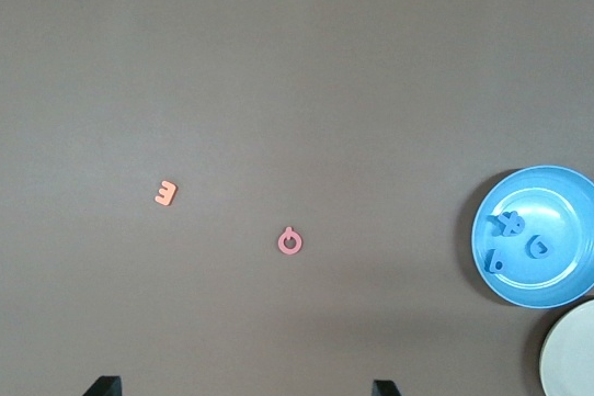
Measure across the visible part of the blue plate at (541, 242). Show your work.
Physical span ≈ 19.7 cm
Opposite edges: (543, 166), (543, 307)
Span in the image = 307 - 166 = 141 px
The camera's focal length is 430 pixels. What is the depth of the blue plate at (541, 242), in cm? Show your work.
Distance from the camera = focal length * physical span / span in the image = 430 * 19.7 / 141 = 60.1 cm
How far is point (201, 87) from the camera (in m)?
0.595
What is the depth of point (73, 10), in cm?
58.8
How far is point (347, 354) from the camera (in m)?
0.618
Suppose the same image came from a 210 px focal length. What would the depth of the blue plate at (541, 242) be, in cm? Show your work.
Distance from the camera = focal length * physical span / span in the image = 210 * 19.7 / 141 = 29.3 cm
